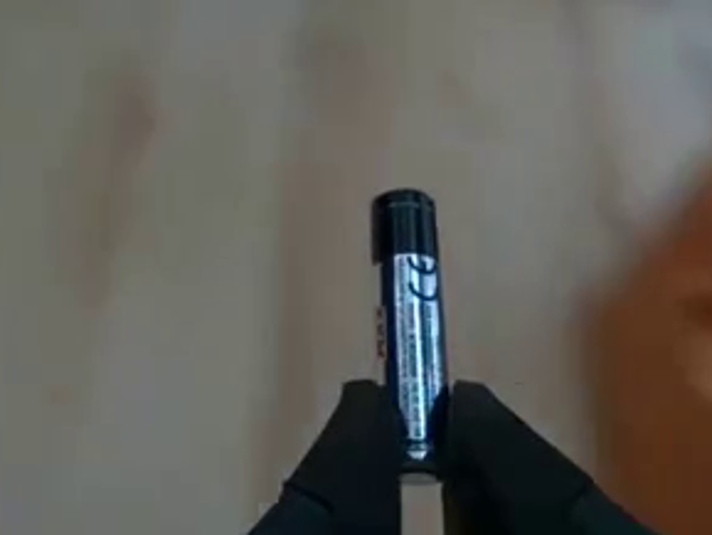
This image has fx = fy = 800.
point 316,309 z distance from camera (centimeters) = 23.3
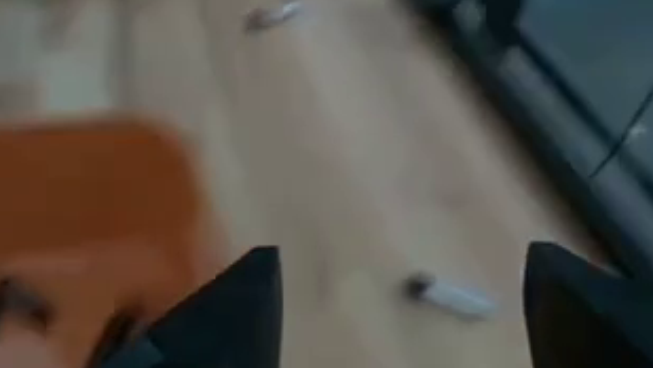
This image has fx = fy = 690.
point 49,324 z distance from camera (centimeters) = 31.5
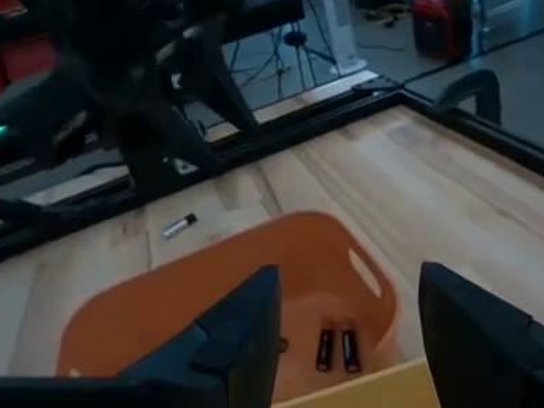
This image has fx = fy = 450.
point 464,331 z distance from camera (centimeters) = 7.6
